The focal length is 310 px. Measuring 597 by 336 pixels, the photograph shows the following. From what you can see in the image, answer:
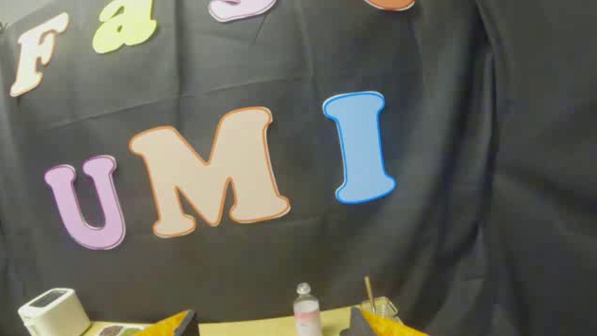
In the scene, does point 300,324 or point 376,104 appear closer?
point 300,324

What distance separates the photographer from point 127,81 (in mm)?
694

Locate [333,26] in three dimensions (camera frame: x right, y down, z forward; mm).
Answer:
(97, -422, 717)

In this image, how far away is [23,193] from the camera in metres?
0.693

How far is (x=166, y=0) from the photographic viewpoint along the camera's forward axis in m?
0.680

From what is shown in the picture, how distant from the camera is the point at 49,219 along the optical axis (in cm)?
70.7

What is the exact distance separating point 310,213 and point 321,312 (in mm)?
340

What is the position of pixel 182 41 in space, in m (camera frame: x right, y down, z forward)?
(-0.295, -0.385, 0.697)

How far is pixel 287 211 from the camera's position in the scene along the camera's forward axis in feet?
2.468

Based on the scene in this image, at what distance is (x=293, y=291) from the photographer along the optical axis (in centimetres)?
77.7

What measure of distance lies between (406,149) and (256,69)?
44.5 centimetres

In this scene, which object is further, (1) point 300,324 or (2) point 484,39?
(2) point 484,39

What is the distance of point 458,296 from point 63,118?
4.502ft

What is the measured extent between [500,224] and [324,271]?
0.540 meters

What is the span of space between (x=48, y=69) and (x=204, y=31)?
53.7 centimetres

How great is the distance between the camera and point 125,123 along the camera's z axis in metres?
0.703

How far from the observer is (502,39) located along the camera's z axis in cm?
66.0

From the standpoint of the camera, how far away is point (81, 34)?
670 millimetres

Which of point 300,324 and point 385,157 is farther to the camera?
point 385,157

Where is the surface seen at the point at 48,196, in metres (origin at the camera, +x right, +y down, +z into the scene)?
(-0.766, 0.082, 0.702)

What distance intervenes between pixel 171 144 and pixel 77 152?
308mm
